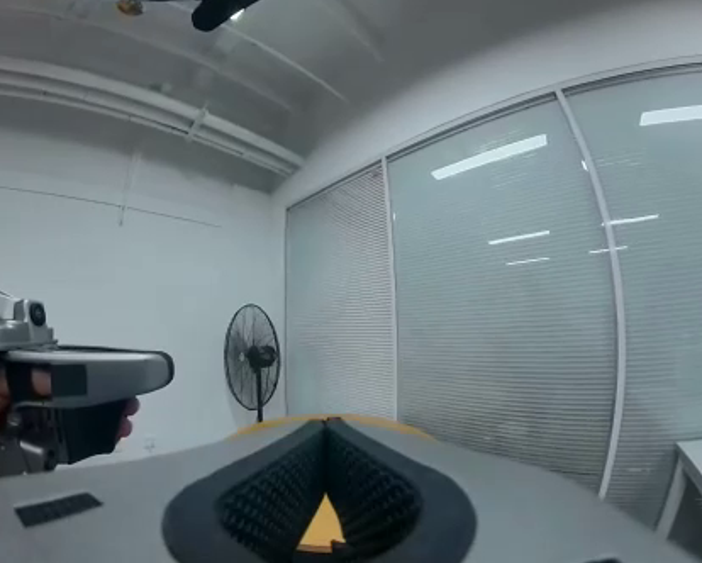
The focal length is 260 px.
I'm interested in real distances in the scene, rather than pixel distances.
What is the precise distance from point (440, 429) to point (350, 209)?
1531mm

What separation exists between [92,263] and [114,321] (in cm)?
44.8

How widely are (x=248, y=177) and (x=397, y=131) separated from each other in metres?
1.505

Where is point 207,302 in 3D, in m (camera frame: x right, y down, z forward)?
(-1.162, 0.164, 1.894)

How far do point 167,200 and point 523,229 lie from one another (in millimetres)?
2414

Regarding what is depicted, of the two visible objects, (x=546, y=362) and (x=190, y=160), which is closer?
(x=546, y=362)

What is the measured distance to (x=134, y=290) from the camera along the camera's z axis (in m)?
1.501

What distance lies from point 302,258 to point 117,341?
1581 mm

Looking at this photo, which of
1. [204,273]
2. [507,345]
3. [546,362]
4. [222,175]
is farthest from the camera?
[222,175]

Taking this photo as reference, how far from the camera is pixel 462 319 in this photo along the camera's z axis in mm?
1265

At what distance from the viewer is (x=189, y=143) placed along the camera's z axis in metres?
1.928

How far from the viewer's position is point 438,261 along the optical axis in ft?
4.544

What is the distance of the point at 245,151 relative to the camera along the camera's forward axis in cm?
193.6

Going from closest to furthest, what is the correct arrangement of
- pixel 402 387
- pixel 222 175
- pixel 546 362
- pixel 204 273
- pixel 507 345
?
pixel 546 362, pixel 507 345, pixel 402 387, pixel 204 273, pixel 222 175

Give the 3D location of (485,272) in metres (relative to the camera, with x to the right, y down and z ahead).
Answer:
(0.664, -0.051, 1.215)

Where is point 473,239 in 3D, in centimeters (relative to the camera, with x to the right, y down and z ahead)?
(62.8, -21.5, 126.9)

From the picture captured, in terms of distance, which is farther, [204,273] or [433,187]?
[204,273]

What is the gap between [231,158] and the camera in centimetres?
223.6

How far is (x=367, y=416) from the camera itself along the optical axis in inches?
61.41

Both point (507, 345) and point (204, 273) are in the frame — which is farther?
point (204, 273)

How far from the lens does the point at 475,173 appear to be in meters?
1.281

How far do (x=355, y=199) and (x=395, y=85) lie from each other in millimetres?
921

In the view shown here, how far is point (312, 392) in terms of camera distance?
1921 millimetres
